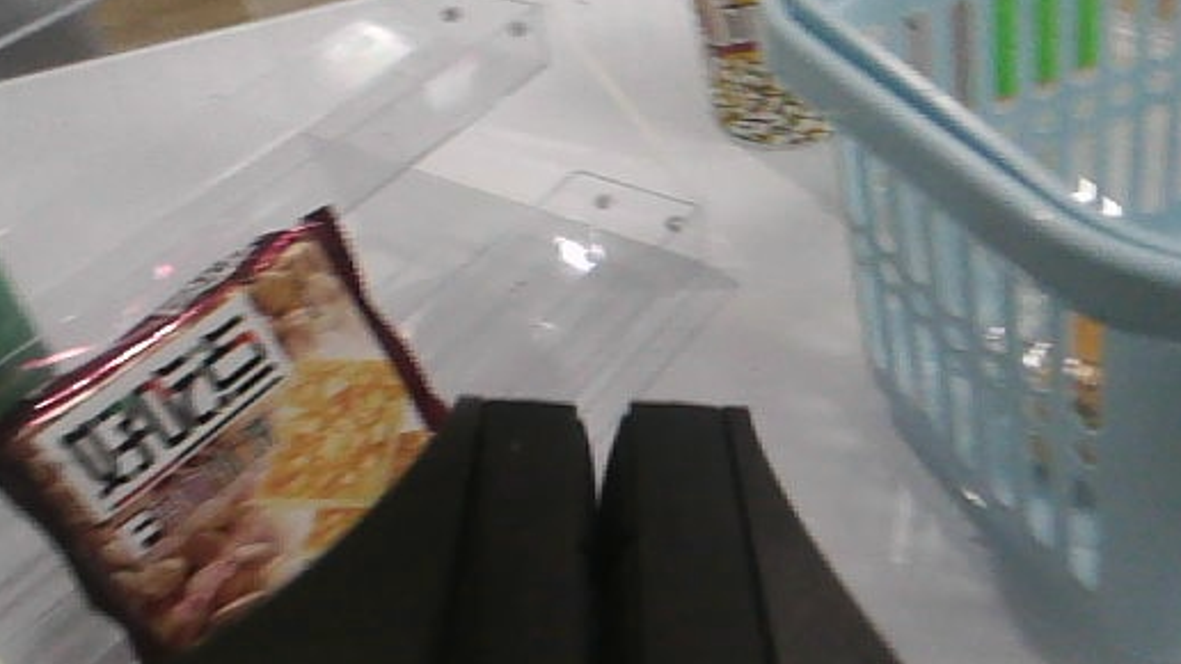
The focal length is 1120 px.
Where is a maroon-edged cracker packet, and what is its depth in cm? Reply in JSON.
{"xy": [193, 463], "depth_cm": 36.9}
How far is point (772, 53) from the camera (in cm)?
36.3
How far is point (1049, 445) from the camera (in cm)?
33.8
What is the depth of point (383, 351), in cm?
42.7
